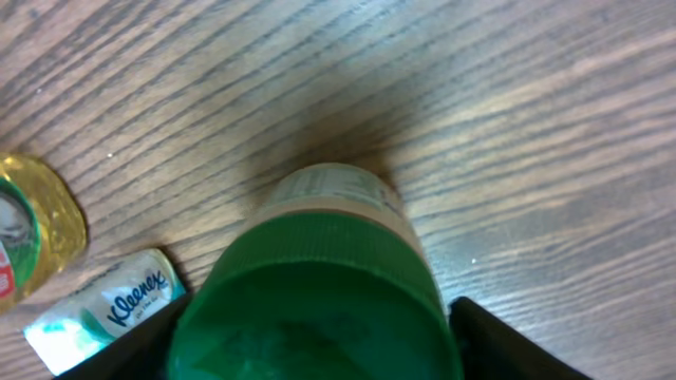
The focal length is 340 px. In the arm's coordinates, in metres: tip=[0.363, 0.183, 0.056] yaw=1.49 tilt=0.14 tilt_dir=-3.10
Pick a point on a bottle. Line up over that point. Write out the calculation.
Bottle: at (43, 232)
Going straight down, the gripper lands at: (334, 314)
Offset right in the picture ≈ -0.121 m
Offset up in the picture ≈ 0.003 m
Picture right, in the arm's axes = (cos(yaw), sin(yaw)) = (cos(1.49), sin(1.49)) = (0.081, 0.997)
Picture up, in the arm's axes = (-sin(yaw), cos(yaw)) = (-0.997, 0.081)
Move = offset right * picture right + offset up * picture up = -0.121 * (0.081, 0.997) + 0.003 * (-0.997, 0.081) = (-0.013, -0.120) m
New position = tip + move = (0.363, 0.183) + (-0.013, -0.120) = (0.350, 0.063) m
Distance to move = sqrt((-0.013)^2 + (-0.120)^2) = 0.121 m
Already lined up (within 0.02 m)? 0.121 >= 0.02, so no
